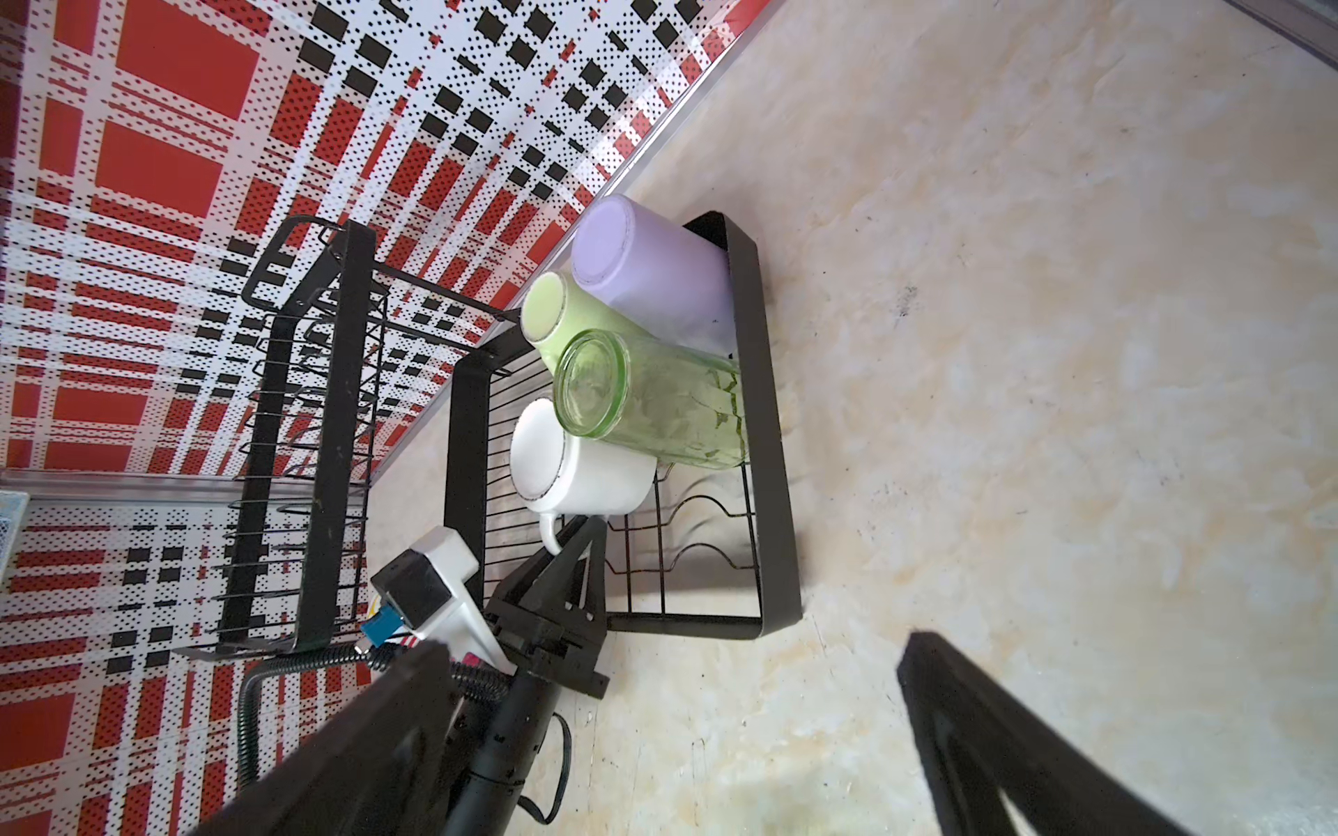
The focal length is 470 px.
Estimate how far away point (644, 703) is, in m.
0.41
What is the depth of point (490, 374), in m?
0.62
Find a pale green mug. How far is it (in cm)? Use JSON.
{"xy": [559, 311], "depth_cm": 36.7}
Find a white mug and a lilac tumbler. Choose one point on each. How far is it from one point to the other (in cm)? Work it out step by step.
White mug: at (573, 474), depth ≈ 32.0 cm
Lilac tumbler: at (643, 265), depth ≈ 29.4 cm
Gap across the image ≈ 13.5 cm
Depth gap = 32.0 - 29.4 = 2.6 cm
Distance = √(gap across the image² + depth gap²) = √(13.5² + 2.6²) = 13.7 cm
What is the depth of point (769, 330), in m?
0.39
